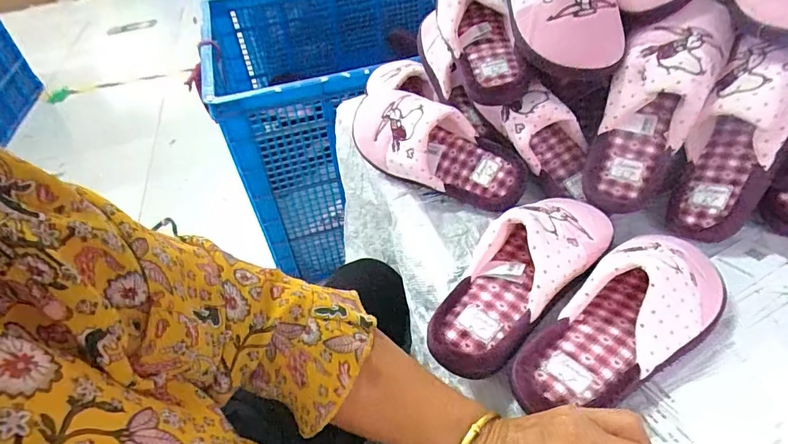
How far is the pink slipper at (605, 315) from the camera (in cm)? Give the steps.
Edge pixels: (517, 401), (706, 255)
Actual size parallel to the image plane ~ 20.0 cm
Apparent size = sqrt((706 - 517)**2 + (401 - 255)**2) = 239 px
Focal length ~ 450 px
Distance from the camera = focal length * actual size / apparent size = 450 * 20.0 / 239 = 37.7 cm
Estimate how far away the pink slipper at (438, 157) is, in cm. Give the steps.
Edge pixels: (353, 117), (525, 179)
Actual size parallel to the image plane ~ 22.5 cm
Apparent size = sqrt((525 - 353)**2 + (179 - 117)**2) = 183 px
Distance from the camera = focal length * actual size / apparent size = 450 * 22.5 / 183 = 55.3 cm
